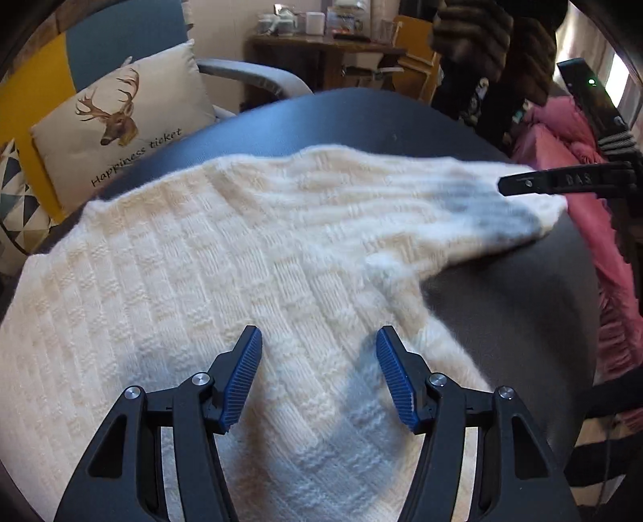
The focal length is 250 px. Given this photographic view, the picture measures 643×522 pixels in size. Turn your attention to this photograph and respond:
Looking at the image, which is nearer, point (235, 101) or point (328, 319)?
point (328, 319)

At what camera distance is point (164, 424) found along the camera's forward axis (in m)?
0.061

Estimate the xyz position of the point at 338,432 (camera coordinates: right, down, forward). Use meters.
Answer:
(0.010, 0.078, 0.097)

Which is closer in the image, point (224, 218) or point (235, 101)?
point (224, 218)

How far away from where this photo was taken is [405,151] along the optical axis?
201 mm

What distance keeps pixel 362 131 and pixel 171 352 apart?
244 mm

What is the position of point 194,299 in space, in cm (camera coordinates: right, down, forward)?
(-6.9, 1.8, 12.5)

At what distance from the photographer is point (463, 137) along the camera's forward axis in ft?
0.760

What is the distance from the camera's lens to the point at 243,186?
0.163m

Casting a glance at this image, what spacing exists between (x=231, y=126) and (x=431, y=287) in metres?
0.243

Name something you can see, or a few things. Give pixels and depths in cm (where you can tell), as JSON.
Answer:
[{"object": "sweater", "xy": [169, 281], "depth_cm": 12.9}, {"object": "cream cushion", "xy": [121, 121]}, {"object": "grey-armed chair", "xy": [257, 76], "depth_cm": 33.7}, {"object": "cluttered wooden desk", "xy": [322, 44]}]

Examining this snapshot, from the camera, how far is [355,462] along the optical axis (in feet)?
0.290

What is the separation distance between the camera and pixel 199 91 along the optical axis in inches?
17.13

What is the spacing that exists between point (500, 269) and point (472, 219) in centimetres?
4.3

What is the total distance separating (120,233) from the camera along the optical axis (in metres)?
0.140

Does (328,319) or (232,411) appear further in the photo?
(328,319)

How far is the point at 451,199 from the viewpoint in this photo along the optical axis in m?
0.167

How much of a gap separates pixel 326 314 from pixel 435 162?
0.169 m
